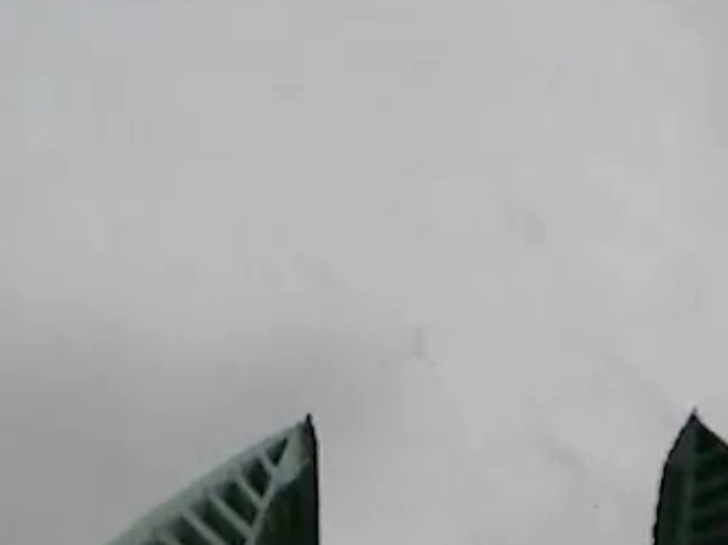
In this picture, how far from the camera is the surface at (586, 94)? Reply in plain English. The surface at (586, 94) lies at roughly 21.8 cm from the camera.
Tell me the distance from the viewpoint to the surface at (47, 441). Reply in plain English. The distance from the camera to the surface at (47, 441) is 20.2 cm.
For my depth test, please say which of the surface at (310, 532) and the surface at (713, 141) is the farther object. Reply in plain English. Given the surface at (310, 532) and the surface at (713, 141), the farther one from the lens is the surface at (713, 141).
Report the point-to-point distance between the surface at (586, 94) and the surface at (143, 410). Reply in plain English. Straight-line distance, the surface at (586, 94) to the surface at (143, 410): 11.5 cm.
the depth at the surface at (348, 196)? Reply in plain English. The z-distance from the camera to the surface at (348, 196) is 21.4 cm.
